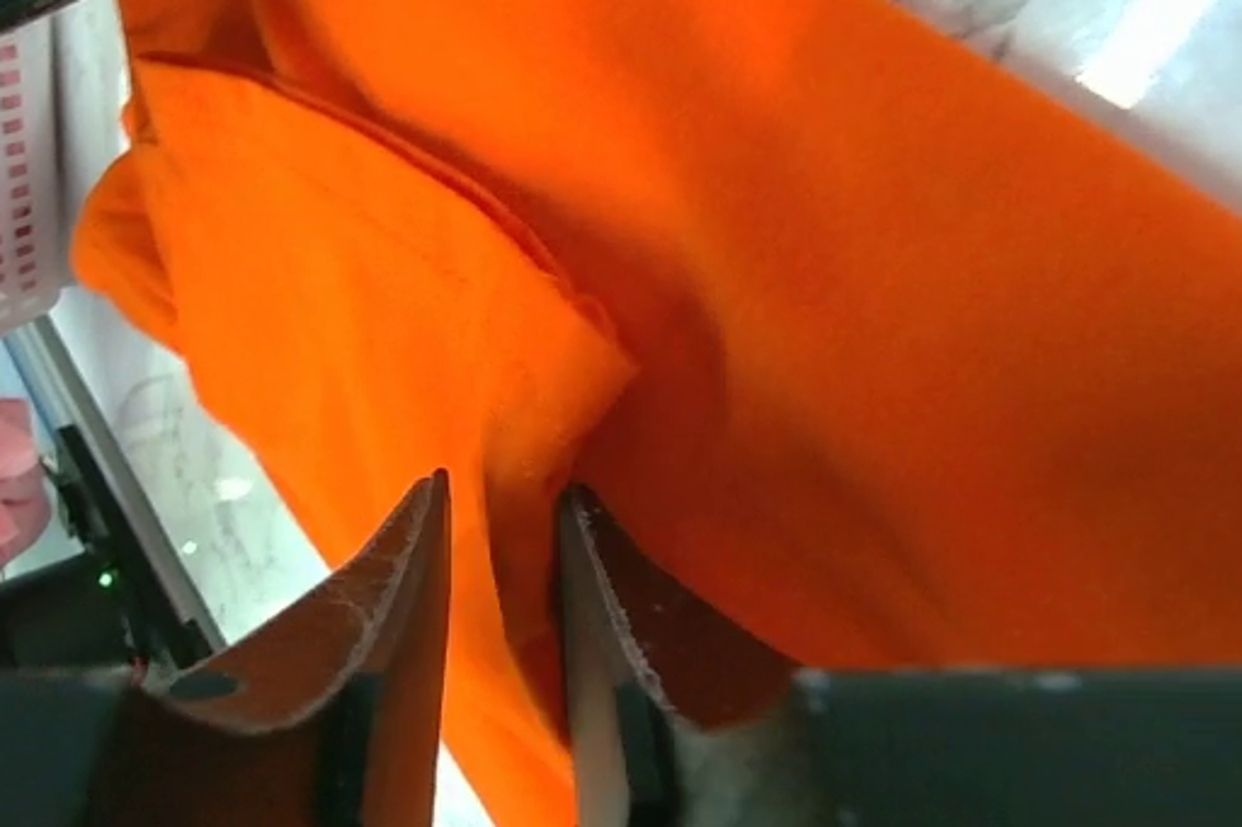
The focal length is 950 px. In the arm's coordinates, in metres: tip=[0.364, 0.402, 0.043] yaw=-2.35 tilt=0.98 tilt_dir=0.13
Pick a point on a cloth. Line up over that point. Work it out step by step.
Cloth: at (527, 183)
Where the gripper would land: (523, 492)
Offset right in the image ≈ -0.011 m
Offset up in the image ≈ 0.047 m
Image right, in the arm's axes = (cos(yaw), sin(yaw)) = (cos(-2.35), sin(-2.35)) = (-0.703, -0.711)
Image up, in the arm's axes = (-sin(yaw), cos(yaw)) = (0.711, -0.703)
Move = offset right × image right + offset up × image up = -0.011 × (-0.703, -0.711) + 0.047 × (0.711, -0.703) = (0.041, -0.025) m
Goal = tip + move = (0.364, 0.402) + (0.041, -0.025) = (0.405, 0.377) m
Distance to move = √(0.041² + (-0.025)²) = 0.048 m
Lined up before moving (within 0.02 m)? 0.048 ≥ 0.02, so no
